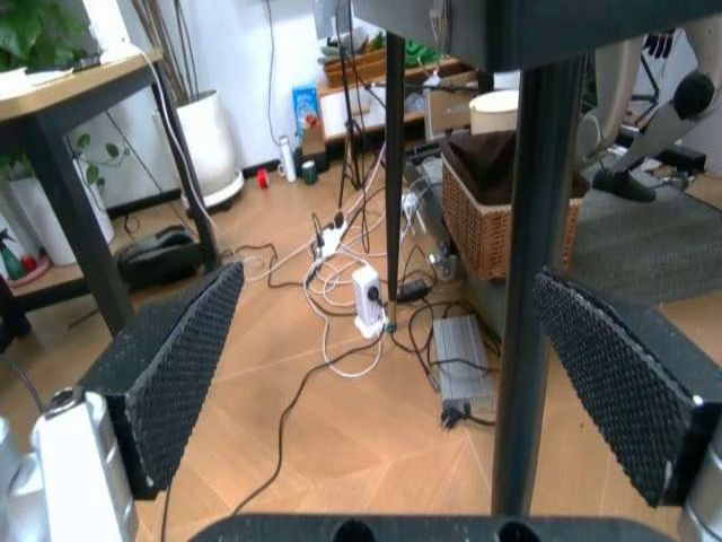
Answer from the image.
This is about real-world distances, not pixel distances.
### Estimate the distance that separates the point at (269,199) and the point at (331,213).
0.53 m

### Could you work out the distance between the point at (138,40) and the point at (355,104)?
1.38 m

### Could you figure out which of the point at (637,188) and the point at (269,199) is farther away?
the point at (269,199)

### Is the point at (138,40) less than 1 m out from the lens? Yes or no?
no

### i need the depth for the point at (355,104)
2.23 m

